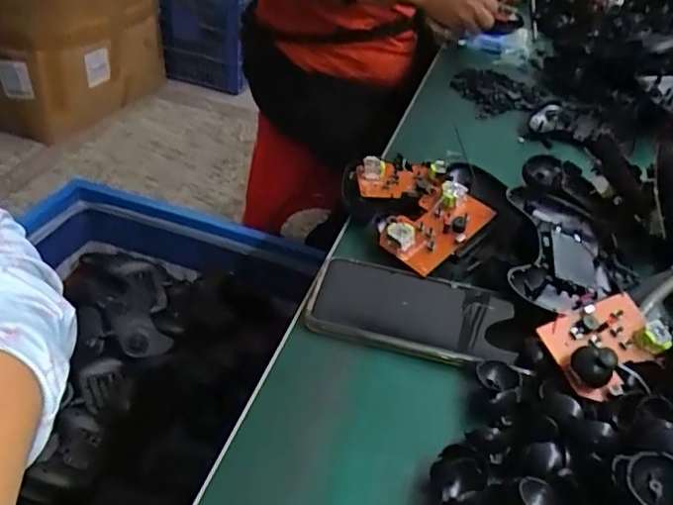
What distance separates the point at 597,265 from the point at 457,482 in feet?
0.774

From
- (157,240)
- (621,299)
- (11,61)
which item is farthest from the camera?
(11,61)

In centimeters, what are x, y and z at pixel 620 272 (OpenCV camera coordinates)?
(22.3, 1.6, 44.6)

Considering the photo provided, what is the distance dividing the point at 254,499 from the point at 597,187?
1.347ft

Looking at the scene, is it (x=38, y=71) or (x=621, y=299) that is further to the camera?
(x=38, y=71)

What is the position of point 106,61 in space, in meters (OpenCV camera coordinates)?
(-0.817, -0.676, 2.016)

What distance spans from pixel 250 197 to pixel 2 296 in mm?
1136

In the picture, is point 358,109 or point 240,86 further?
point 240,86

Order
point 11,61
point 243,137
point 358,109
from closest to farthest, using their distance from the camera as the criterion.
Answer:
point 358,109 → point 11,61 → point 243,137

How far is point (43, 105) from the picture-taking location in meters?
1.967

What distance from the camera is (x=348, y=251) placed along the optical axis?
1.488 feet

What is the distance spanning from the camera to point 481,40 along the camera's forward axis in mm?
1008

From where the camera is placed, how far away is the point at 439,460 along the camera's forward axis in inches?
12.31

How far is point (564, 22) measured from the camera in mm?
1199

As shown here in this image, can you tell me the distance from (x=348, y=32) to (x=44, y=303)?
31.86 inches

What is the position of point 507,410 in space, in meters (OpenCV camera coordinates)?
(0.105, 0.097, 0.350)

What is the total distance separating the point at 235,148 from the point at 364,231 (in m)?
1.889

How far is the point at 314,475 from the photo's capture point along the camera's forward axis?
310 mm

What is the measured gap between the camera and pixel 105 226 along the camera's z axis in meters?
1.128

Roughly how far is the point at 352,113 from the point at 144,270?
506mm

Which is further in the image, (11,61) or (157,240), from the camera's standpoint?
(11,61)

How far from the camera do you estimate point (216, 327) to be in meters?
1.010

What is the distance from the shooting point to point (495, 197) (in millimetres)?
480
